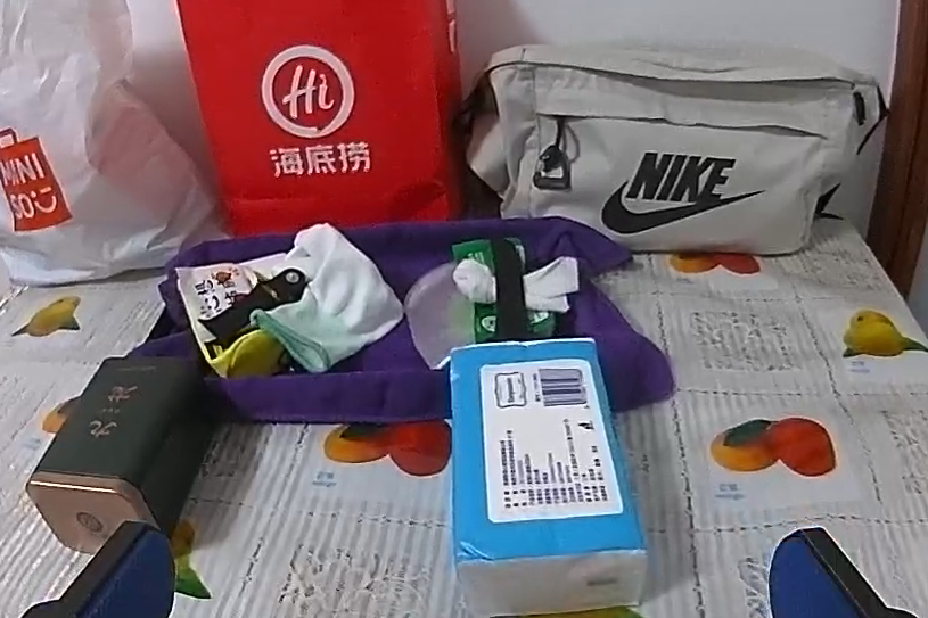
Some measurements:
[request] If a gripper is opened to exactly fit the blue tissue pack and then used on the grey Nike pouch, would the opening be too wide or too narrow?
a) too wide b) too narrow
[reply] b
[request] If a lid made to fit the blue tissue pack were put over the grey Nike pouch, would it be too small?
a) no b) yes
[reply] b
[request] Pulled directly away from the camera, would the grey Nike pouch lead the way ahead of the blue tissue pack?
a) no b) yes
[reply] b
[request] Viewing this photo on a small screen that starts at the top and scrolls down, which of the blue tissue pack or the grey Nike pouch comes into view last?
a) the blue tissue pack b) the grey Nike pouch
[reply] a
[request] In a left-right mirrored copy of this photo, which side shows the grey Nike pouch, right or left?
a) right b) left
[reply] b
